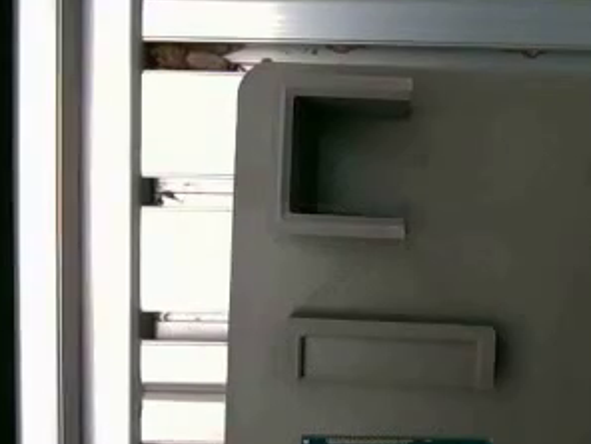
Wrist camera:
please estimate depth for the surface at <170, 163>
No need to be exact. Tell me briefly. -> The camera is separated from the surface at <170, 163> by 240 mm.
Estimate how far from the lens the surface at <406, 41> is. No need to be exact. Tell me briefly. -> The range from the camera to the surface at <406, 41> is 232 mm.
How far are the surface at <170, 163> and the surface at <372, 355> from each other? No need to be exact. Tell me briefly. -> Straight-line distance, the surface at <170, 163> to the surface at <372, 355>: 82 mm.
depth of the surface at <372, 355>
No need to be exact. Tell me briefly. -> In this image, the depth of the surface at <372, 355> is roughly 218 mm.
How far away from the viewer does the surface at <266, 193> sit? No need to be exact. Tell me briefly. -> In this image, the depth of the surface at <266, 193> is roughly 228 mm.
